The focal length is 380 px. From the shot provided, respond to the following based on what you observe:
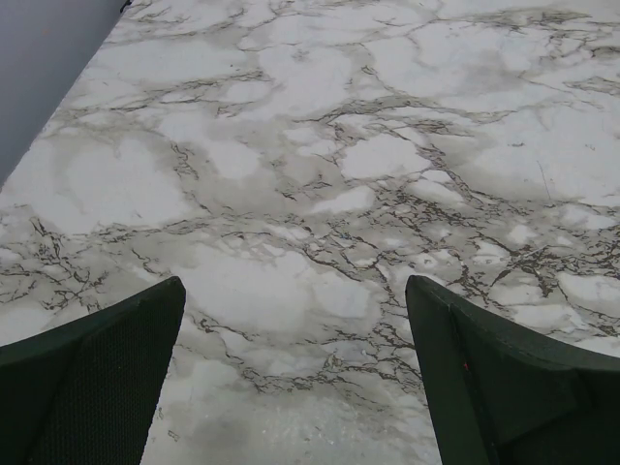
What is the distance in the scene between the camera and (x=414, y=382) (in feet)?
0.590

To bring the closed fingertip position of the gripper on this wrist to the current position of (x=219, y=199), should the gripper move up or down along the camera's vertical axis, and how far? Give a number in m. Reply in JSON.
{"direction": "up", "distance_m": 0.043}

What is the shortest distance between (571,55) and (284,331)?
1.009 feet

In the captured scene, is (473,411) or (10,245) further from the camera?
(10,245)

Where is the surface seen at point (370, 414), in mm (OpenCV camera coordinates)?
(26, 81, 174)

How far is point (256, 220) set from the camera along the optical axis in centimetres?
23.5

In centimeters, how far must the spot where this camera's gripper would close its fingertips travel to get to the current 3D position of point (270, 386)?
6.5

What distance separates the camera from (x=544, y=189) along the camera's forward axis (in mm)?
232

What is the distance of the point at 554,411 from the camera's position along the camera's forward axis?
0.061 metres

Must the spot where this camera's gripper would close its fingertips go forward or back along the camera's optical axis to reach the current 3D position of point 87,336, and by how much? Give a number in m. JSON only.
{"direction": "back", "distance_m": 0.063}

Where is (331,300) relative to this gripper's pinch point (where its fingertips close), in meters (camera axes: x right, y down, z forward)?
(0.017, 0.015, 0.055)

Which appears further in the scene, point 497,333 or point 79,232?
point 79,232

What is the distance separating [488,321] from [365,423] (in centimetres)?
10.1

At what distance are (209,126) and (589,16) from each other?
33.2 centimetres

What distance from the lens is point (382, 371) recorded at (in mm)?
184

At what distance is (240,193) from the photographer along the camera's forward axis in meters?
0.247

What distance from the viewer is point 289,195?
0.243 m

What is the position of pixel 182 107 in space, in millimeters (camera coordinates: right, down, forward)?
(-102, -102, 295)

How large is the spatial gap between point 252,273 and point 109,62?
0.848 ft

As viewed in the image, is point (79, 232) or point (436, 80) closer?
point (79, 232)

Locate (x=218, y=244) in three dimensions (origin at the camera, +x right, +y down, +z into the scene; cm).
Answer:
(-5.7, 0.4, 22.7)

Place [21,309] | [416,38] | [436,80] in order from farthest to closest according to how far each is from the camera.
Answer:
[416,38]
[436,80]
[21,309]

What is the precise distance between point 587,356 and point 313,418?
0.130 m

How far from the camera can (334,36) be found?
33.1 centimetres

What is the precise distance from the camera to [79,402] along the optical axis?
0.082 metres

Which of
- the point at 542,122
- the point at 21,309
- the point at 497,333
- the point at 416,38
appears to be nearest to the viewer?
the point at 497,333

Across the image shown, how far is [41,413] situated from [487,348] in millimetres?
91
